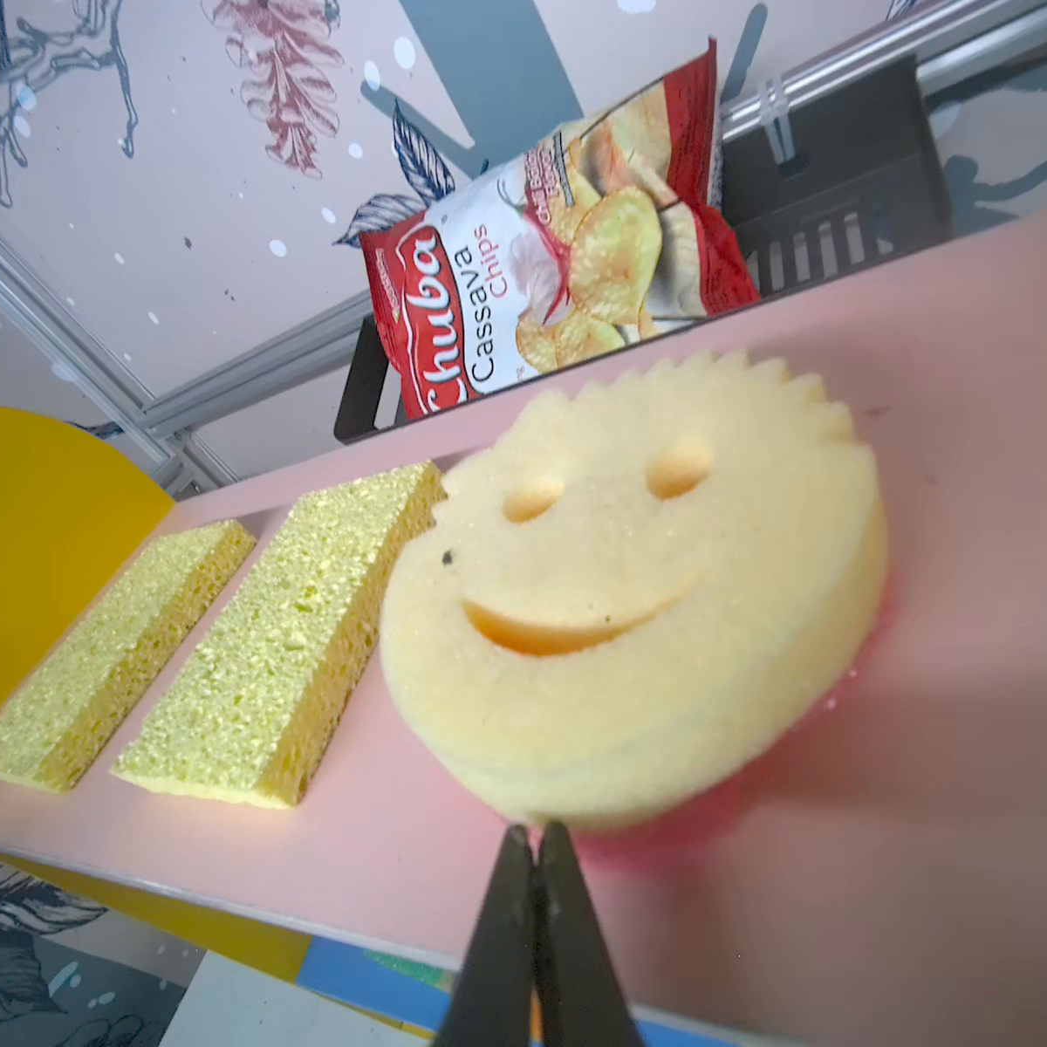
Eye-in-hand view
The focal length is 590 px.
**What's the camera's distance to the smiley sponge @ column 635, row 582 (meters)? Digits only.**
0.097

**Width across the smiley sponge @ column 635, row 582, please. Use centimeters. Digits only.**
9.1

